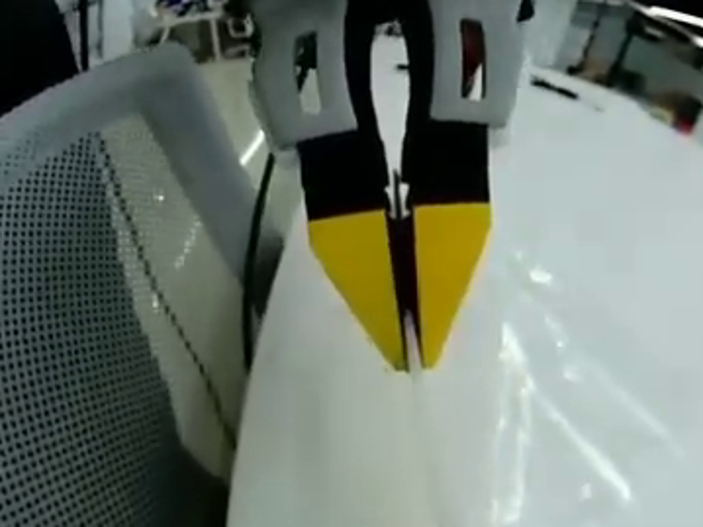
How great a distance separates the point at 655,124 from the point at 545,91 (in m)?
0.482

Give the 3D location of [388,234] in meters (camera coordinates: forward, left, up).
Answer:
(0.107, -0.009, 0.008)

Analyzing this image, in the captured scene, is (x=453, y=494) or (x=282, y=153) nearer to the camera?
(x=282, y=153)

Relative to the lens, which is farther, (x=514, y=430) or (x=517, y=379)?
(x=517, y=379)

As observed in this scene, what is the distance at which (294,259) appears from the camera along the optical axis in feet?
0.908

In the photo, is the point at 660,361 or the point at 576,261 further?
the point at 576,261

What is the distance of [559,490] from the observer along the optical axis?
0.152 metres

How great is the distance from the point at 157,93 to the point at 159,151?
0.115ft

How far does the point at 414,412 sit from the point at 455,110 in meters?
0.140

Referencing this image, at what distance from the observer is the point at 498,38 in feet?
0.323

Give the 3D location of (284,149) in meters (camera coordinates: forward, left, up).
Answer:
(0.111, 0.019, 0.032)

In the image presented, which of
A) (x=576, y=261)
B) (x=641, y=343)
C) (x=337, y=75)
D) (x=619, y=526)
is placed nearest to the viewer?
(x=337, y=75)

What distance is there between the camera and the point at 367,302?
109 mm

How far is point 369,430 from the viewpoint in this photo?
17.9cm

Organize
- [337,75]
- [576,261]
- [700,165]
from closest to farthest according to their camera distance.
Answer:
[337,75], [576,261], [700,165]

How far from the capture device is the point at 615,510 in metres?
0.141

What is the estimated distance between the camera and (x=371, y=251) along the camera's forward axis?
0.107 meters

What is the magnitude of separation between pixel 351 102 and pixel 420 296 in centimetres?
5.6

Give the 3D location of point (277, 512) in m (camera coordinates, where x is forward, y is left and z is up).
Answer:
(0.146, 0.036, -0.098)

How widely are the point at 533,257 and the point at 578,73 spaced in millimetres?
5899

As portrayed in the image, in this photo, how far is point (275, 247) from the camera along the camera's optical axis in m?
0.290

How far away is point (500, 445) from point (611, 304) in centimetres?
16.5

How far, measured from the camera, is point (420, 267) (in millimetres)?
107
